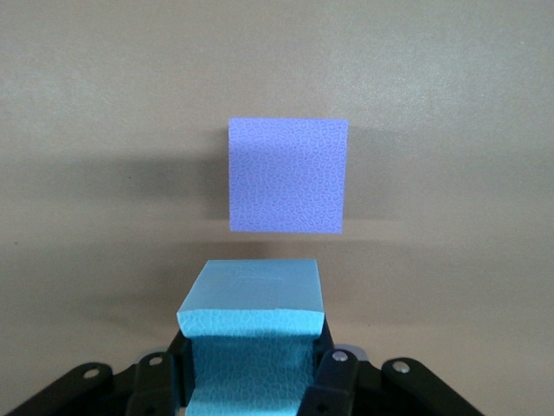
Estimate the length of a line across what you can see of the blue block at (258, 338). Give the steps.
Real size ≈ 5.0 cm
Opposite edges: (190, 338), (316, 338)
Size in pixels = 316 - 190 = 126 px
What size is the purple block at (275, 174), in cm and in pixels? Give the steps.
Real size ≈ 5.9 cm
Opposite edges: (229, 174), (345, 176)
Size in pixels = sqrt((345 - 229)^2 + (176 - 174)^2) = 116 px
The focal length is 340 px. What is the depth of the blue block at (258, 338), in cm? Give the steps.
Depth = focal length * real size / size in pixels = 340 * 5.0 / 126 = 13.5 cm
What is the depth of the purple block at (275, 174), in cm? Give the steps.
Depth = focal length * real size / size in pixels = 340 * 5.9 / 116 = 17.3 cm
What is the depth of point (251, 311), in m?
0.124
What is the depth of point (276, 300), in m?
0.131
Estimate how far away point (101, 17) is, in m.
0.212
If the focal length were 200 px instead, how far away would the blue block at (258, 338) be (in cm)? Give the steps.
Depth = focal length * real size / size in pixels = 200 * 5.0 / 126 = 7.9 cm
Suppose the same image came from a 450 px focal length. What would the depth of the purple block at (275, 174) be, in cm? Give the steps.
Depth = focal length * real size / size in pixels = 450 * 5.9 / 116 = 22.9 cm
